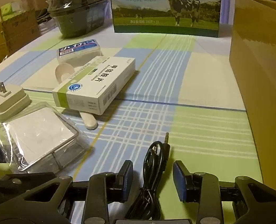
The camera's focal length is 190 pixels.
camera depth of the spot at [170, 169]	6.4 inches
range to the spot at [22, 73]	14.9 inches
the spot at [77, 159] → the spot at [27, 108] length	6.1 inches
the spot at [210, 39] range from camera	17.0 inches
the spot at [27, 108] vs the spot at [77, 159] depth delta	3.4 inches
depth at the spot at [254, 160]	6.6 inches
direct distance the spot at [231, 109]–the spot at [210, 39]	10.7 inches
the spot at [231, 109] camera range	9.0 inches
